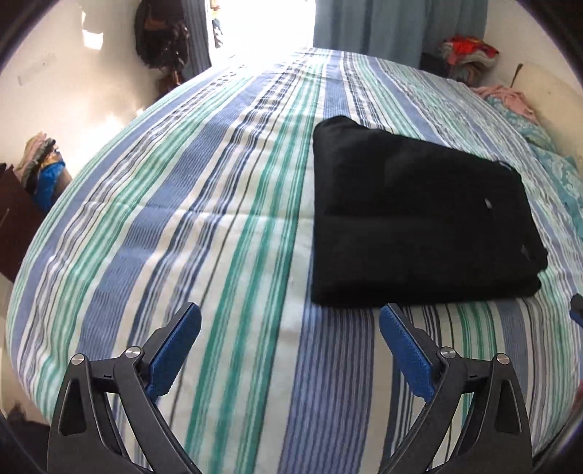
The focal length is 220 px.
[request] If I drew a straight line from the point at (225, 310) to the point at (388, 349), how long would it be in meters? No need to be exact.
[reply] 0.12 m
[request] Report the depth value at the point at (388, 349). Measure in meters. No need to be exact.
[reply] 0.14 m
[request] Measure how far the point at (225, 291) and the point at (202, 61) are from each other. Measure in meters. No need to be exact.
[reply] 2.30 m
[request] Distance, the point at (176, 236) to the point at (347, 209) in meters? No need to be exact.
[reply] 0.16 m
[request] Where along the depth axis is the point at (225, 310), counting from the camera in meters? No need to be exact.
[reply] 0.15 m
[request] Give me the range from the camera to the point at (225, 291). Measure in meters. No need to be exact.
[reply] 0.16 m
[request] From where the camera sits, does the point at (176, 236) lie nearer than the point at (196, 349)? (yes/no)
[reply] no
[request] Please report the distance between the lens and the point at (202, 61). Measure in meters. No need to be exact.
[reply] 1.47 m
